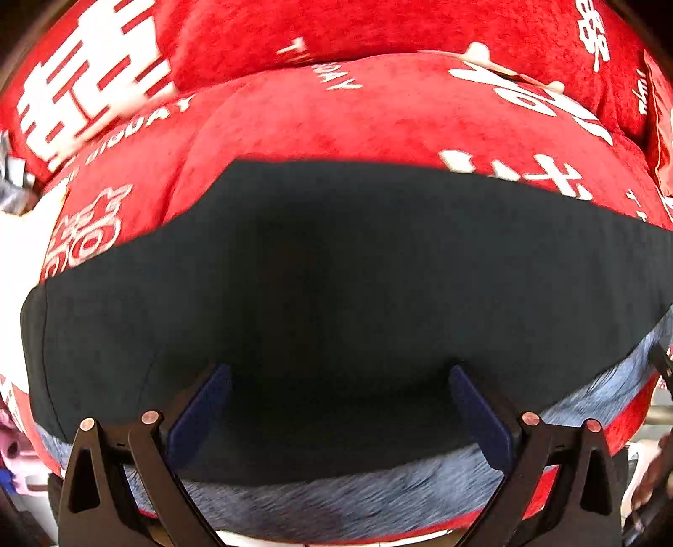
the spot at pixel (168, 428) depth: 2 inches
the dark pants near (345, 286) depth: 4 inches
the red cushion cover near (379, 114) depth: 7 inches
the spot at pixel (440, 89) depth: 8 inches
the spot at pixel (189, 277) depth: 5 inches
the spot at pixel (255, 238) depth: 5 inches
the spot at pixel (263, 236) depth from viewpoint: 5 inches
